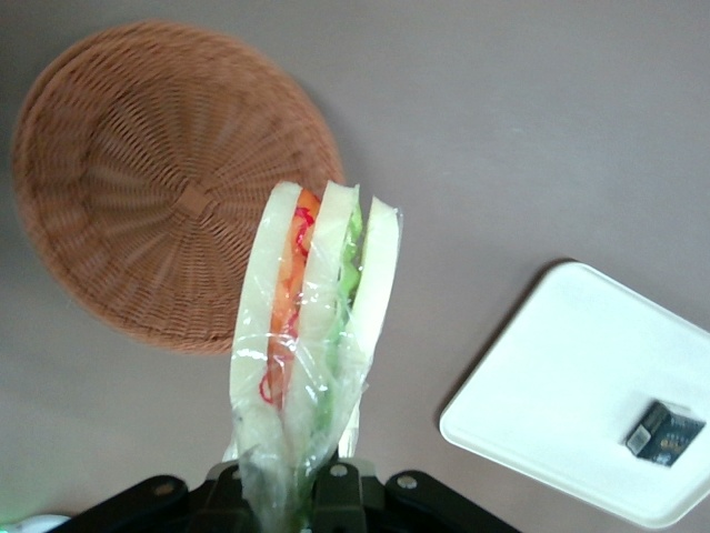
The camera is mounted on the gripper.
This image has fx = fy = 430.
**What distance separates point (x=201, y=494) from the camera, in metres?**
0.111 metres

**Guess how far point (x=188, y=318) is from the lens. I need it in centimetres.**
44.7 centimetres

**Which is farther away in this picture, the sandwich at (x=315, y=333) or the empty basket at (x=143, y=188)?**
the empty basket

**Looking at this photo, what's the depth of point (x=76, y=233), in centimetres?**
41.8 centimetres

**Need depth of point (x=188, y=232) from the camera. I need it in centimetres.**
43.5 centimetres

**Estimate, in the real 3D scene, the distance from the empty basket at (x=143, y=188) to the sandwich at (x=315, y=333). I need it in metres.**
0.368 metres

